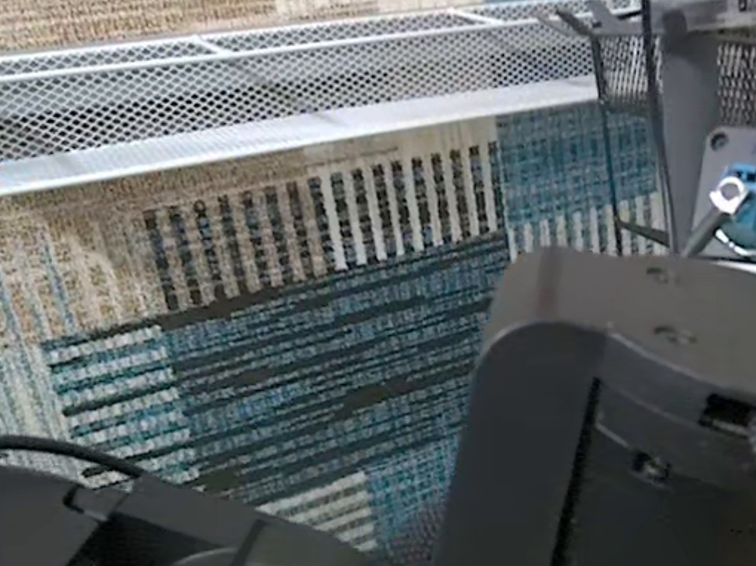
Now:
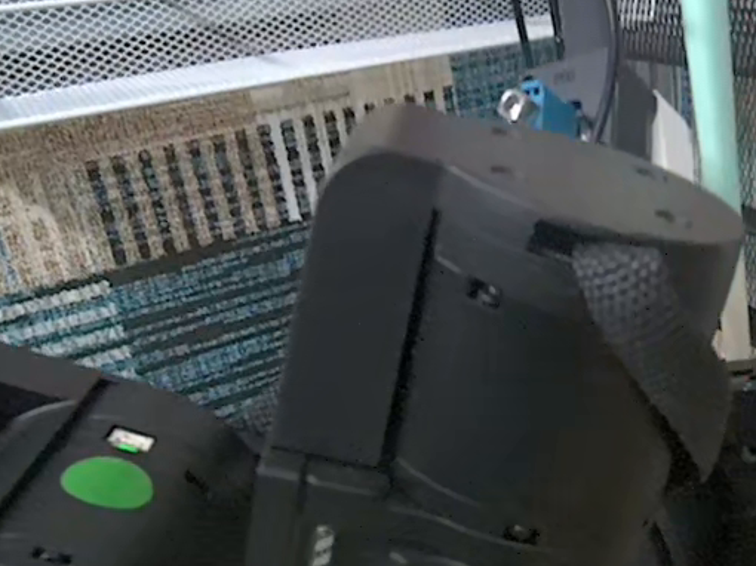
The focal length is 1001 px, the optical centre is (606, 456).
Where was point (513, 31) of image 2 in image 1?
[558, 92]
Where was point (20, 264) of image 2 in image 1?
[77, 308]
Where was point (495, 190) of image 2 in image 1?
moved
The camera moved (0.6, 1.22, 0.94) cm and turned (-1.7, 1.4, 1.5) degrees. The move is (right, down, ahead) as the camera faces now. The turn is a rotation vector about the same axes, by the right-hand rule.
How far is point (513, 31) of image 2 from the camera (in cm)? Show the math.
Same point in image 1: (558, 92)
Lens distortion: small, but non-square pixels can throw off triangulation
Depth ≈ 65.0 cm
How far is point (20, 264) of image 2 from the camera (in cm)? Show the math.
Same point in image 1: (77, 308)
Lens distortion: small, but non-square pixels can throw off triangulation
Depth ≈ 59.1 cm
